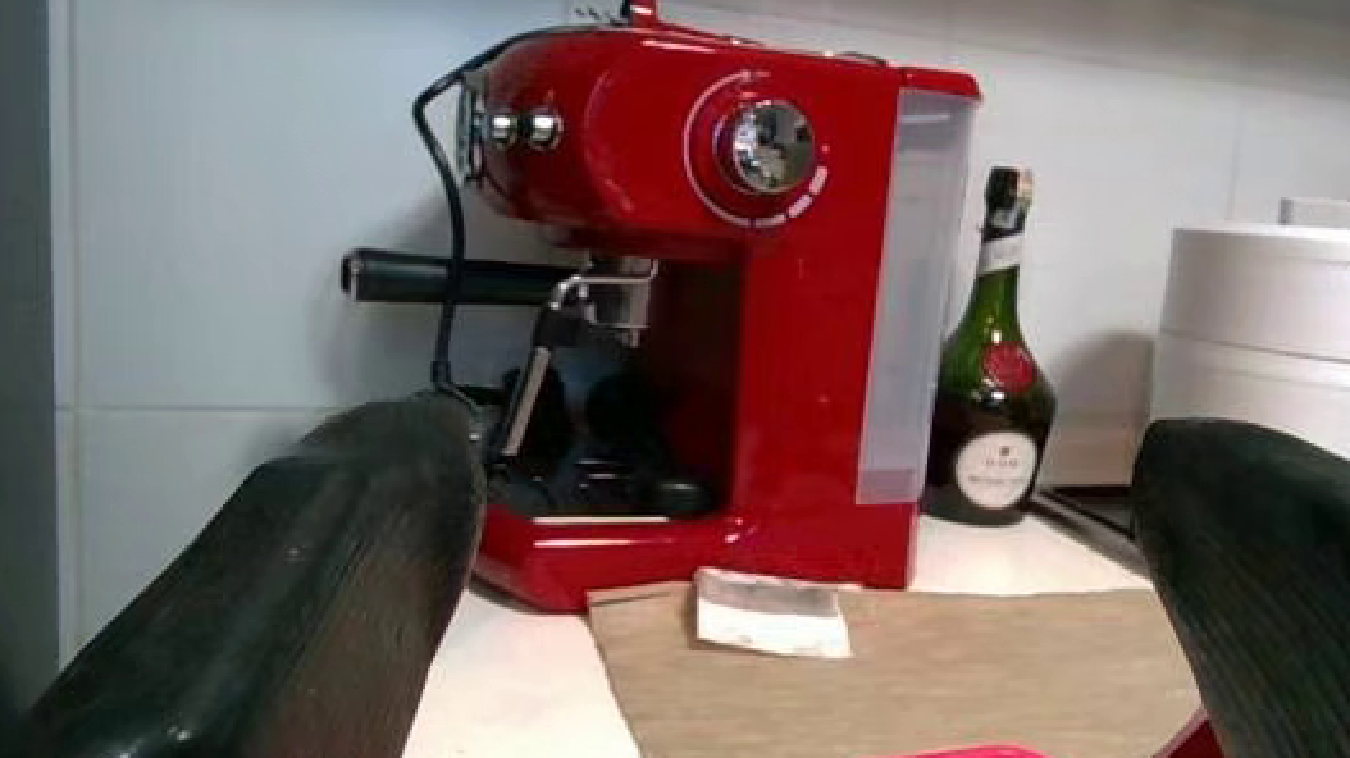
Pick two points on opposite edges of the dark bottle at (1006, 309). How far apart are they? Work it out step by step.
True size ≈ 23.6 cm
Edges: (980, 524), (1024, 171)
Size in pixels = √((1024 − 980)² + (524 − 171)²) = 356 px
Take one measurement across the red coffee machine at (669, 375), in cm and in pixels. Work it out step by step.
True size ≈ 25.8 cm
Edges: (639, 583), (718, 38)
Size in pixels = √((718 − 639)² + (583 − 38)²) = 551 px
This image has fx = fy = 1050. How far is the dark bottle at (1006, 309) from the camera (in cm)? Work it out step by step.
Depth = focal length × true size ÷ size in pixels = 1050 × 23.6 ÷ 356 = 69.6 cm
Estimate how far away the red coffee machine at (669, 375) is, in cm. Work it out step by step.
Depth = focal length × true size ÷ size in pixels = 1050 × 25.8 ÷ 551 = 49.2 cm
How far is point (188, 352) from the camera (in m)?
0.608
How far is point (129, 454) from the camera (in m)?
0.602
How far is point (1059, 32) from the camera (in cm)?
79.9
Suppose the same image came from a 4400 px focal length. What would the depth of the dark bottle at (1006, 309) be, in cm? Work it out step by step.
Depth = focal length × true size ÷ size in pixels = 4400 × 23.6 ÷ 356 = 291.7 cm
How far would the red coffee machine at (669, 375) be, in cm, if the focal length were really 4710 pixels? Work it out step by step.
Depth = focal length × true size ÷ size in pixels = 4710 × 25.8 ÷ 551 = 220.5 cm
